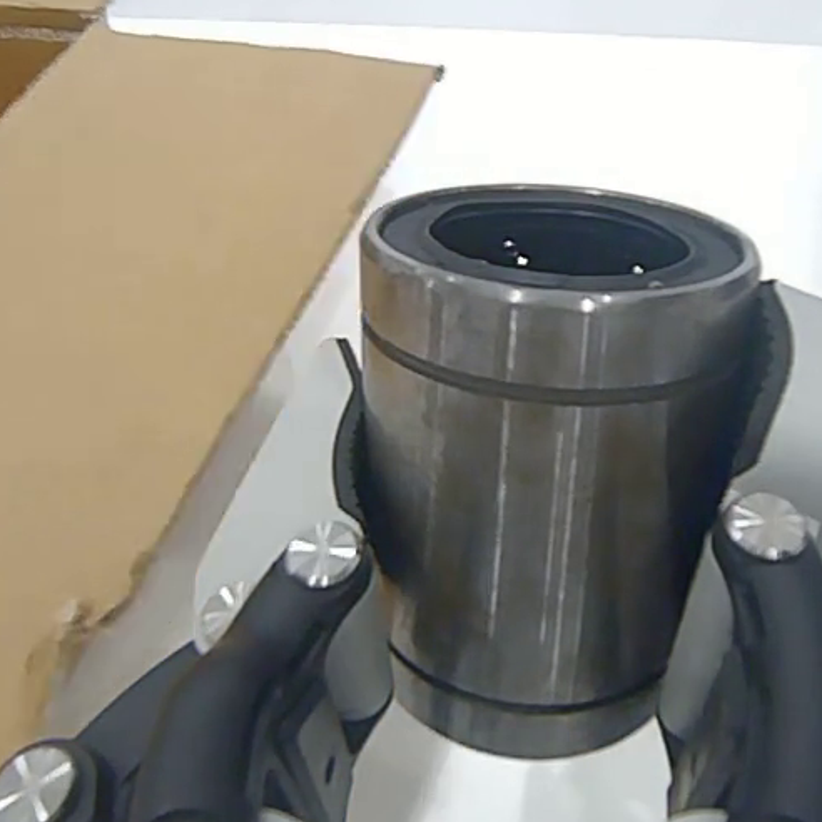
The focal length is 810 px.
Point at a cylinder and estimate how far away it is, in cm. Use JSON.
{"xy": [553, 346], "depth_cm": 8.2}
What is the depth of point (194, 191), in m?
0.185
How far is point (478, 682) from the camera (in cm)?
9.9
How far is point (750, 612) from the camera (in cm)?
7.4
